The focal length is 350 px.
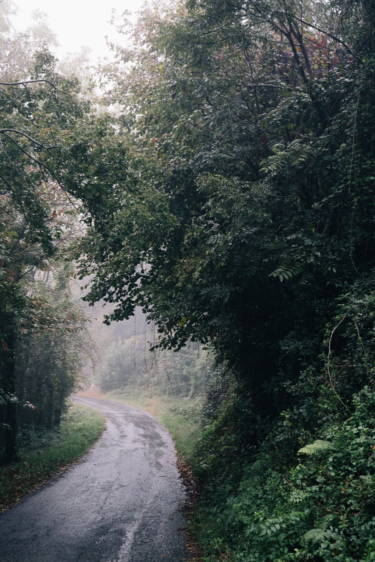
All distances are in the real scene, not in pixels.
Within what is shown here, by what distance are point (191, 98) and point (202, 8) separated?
198 centimetres

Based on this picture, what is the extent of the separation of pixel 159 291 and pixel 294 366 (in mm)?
3333

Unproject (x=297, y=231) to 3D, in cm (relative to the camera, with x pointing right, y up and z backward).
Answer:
(227, 102, -717)

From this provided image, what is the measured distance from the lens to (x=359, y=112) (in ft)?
22.0

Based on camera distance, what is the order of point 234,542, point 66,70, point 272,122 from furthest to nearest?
point 66,70, point 272,122, point 234,542

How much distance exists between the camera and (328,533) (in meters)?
3.61

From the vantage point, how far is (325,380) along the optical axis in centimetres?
580

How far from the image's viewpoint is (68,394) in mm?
19062

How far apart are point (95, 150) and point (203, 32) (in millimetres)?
3952

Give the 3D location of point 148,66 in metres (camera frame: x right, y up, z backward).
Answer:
(-1.14, 6.28, -10.20)

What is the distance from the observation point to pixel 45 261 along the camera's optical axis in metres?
12.5

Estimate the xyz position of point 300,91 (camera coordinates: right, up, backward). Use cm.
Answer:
(261, 438, -803)

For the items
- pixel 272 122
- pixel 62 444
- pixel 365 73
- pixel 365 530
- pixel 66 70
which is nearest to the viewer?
pixel 365 530

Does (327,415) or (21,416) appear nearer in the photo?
(327,415)

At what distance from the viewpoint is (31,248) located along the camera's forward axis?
37.6ft

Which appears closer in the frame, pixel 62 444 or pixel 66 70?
pixel 62 444

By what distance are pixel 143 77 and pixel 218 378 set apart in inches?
443

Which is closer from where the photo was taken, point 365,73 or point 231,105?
point 365,73

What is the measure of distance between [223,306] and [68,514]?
511 centimetres

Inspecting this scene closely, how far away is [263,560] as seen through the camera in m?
3.95

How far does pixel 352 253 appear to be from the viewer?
22.3 feet

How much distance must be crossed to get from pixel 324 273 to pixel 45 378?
1497 centimetres

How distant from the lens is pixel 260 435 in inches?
300
